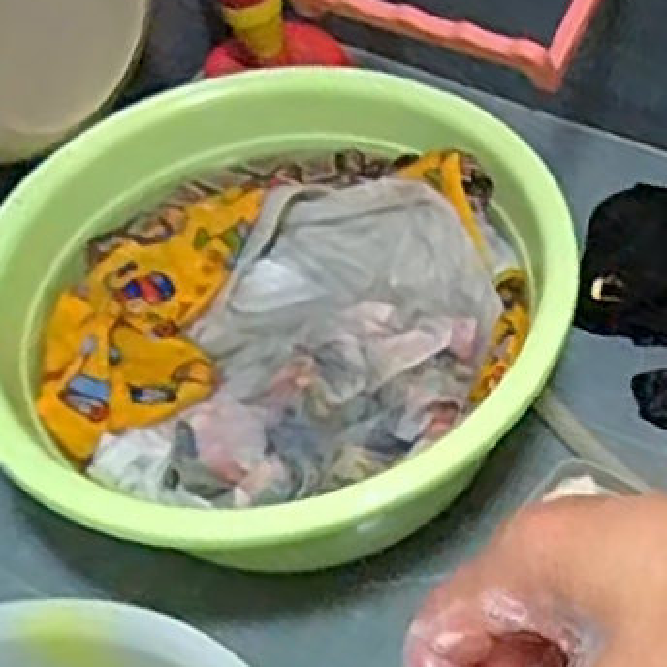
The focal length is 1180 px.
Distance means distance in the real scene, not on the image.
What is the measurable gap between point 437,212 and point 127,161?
235 mm

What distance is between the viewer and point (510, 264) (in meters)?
0.834

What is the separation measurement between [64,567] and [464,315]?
1.144 ft

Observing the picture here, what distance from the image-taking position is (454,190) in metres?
0.843

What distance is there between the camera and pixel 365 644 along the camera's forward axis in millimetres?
810

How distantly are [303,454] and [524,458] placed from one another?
0.189 metres

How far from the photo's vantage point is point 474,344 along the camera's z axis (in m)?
0.790

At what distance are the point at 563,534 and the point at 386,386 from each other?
0.489 meters

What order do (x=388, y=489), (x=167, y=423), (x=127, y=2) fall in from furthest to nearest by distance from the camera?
(x=127, y=2)
(x=167, y=423)
(x=388, y=489)

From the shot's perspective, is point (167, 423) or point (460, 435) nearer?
point (460, 435)

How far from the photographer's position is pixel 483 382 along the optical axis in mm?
753

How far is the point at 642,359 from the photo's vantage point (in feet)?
2.988

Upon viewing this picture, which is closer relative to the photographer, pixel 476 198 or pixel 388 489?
pixel 388 489

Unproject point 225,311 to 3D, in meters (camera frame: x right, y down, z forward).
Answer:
(-0.072, -0.016, 0.848)

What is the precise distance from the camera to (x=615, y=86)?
1.033 metres

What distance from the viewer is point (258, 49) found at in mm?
1158

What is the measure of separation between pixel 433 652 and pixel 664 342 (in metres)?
0.653

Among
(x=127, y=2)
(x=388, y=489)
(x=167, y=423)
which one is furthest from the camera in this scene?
(x=127, y=2)

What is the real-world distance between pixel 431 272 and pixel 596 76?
32.0 centimetres

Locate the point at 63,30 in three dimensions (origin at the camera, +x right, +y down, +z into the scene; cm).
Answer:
(-18.4, -21.1, 86.3)

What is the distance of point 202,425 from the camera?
785 mm

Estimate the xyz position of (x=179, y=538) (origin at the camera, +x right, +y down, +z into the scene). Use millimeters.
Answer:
(-84, 114, 681)
